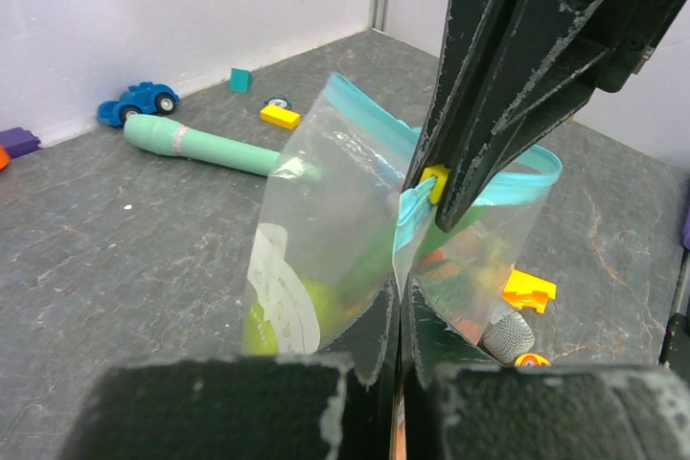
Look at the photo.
**Question:** how far is the white printed label at column 291, row 309 in front of gripper along the direction its pointing
Use millimeters. Reply in plain English.
**Answer:** 17 mm more.

**Question:** To get my fingers lined up with the white printed label at column 291, row 309, which way and how far do I move sideways, in millimeters? Reply in plain English.
**Answer:** That's 53 mm left.

